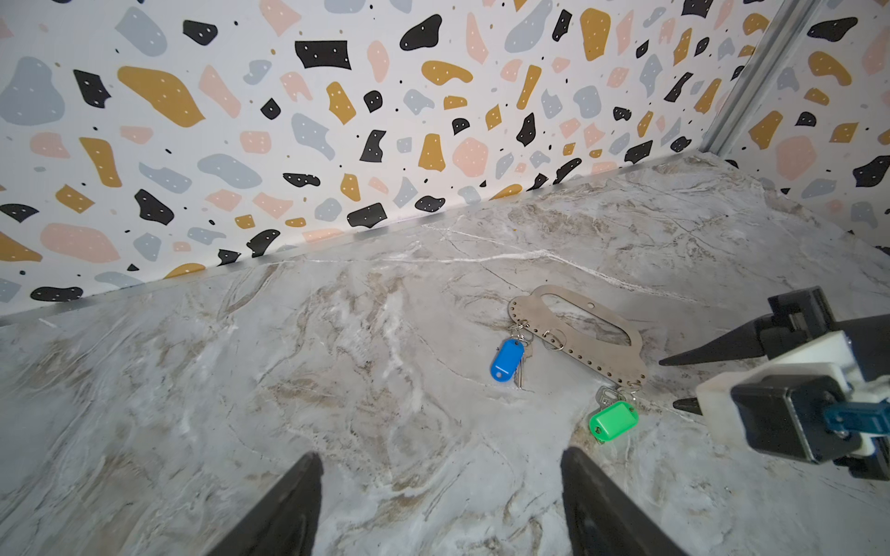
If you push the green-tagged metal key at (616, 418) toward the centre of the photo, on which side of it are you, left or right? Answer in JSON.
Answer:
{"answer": "right"}
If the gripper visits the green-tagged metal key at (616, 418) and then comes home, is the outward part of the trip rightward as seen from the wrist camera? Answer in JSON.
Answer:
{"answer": "yes"}
